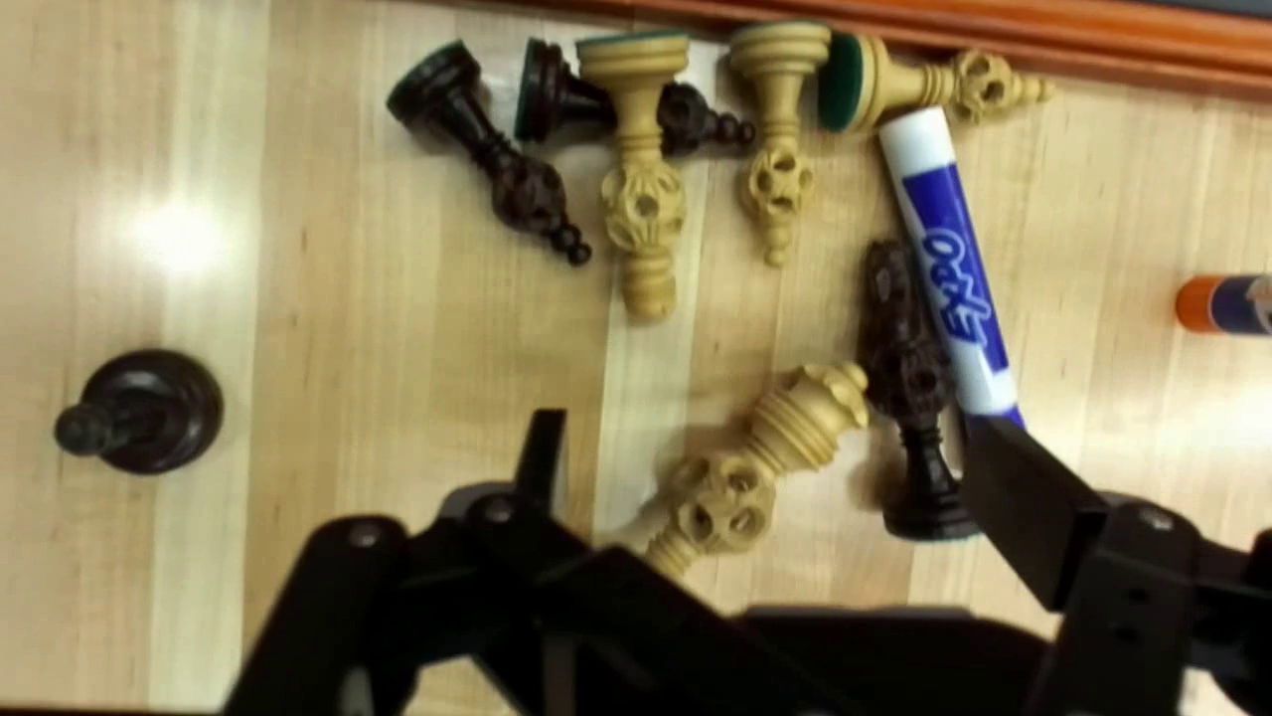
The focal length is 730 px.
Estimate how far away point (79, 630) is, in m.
0.22
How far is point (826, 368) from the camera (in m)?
0.21
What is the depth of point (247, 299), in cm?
21.4
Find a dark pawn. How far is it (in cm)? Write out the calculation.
Position in the image: (160, 414)
Edges: (122, 470), (164, 349)
Span in the image = sqrt((164 - 122)^2 + (470 - 349)^2) = 128 px
Physical span: about 3.5 cm
Depth = focal length * physical span / span in the image = 730 * 3.5 / 128 = 20.0 cm
